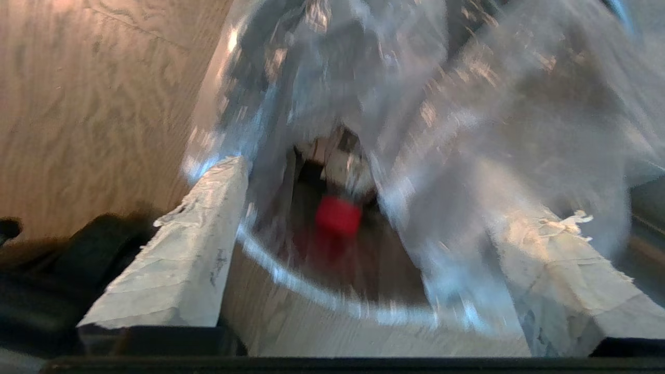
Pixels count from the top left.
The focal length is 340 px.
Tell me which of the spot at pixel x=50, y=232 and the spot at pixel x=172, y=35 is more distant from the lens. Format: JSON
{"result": "spot at pixel x=50, y=232"}
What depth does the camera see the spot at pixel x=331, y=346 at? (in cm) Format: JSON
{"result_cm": 60.5}
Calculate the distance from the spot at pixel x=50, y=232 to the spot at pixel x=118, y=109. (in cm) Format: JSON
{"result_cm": 24.0}
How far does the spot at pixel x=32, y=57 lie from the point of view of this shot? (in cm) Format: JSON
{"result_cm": 42.9}
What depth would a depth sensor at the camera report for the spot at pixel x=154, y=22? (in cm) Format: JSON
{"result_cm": 41.4}
